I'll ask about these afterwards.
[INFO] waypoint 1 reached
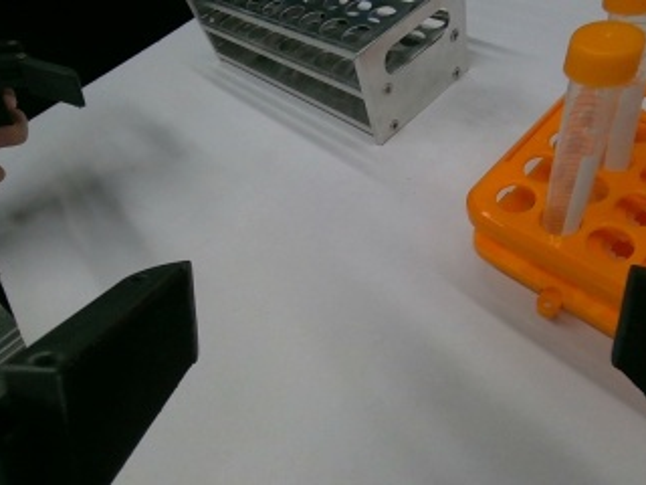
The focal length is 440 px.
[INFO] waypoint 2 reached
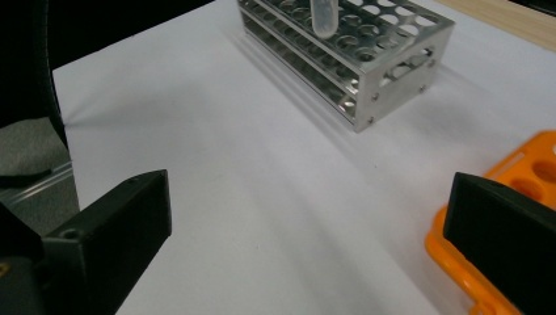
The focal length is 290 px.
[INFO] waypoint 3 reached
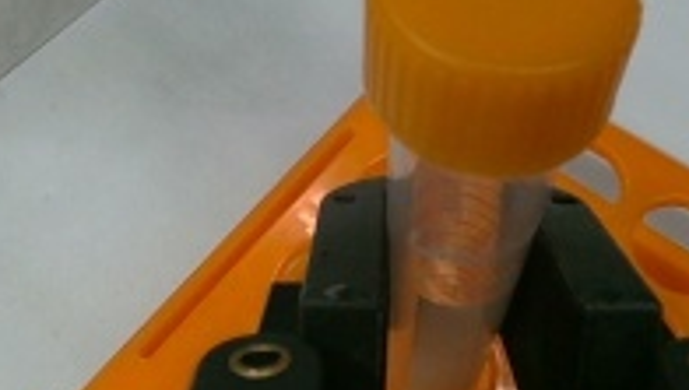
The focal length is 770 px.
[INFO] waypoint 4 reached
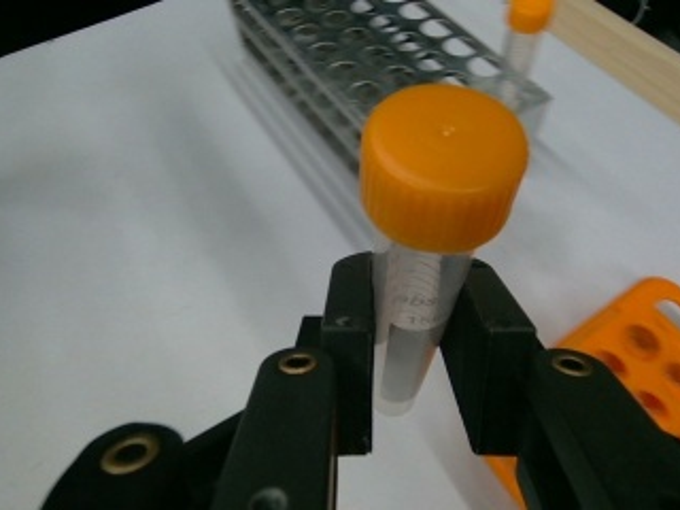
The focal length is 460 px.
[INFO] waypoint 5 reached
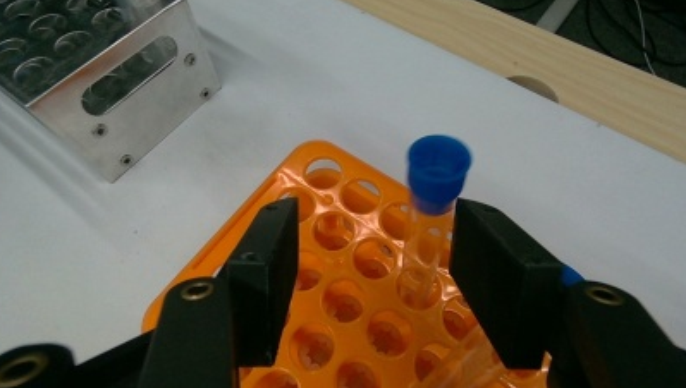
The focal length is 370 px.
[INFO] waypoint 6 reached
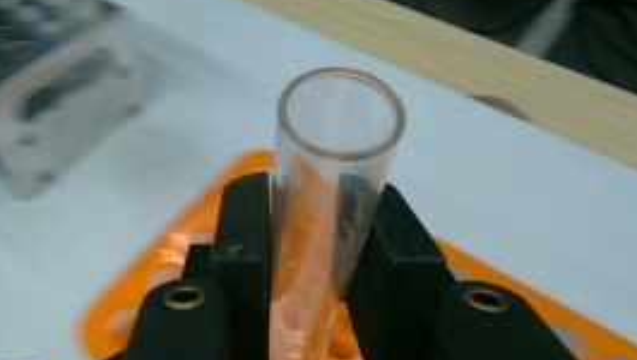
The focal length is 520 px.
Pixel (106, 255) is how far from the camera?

Approximately 26.6 cm.

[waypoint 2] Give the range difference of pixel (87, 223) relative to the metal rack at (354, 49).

Just about -17.9 cm.

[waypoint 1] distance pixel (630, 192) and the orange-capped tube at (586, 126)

approx 6.4 cm

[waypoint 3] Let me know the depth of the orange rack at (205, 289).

Somewhere near 13.2 cm.

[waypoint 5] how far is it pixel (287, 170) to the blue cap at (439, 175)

Around 10.5 cm, point to point.

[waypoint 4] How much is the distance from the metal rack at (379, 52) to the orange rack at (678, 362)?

The distance is about 23.4 cm.

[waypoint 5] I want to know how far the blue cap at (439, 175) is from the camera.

I'd estimate 9.5 cm.

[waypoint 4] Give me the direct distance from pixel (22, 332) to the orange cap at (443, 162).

approx 32.5 cm

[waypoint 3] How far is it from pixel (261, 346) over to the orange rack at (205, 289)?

Around 6.1 cm, point to point.

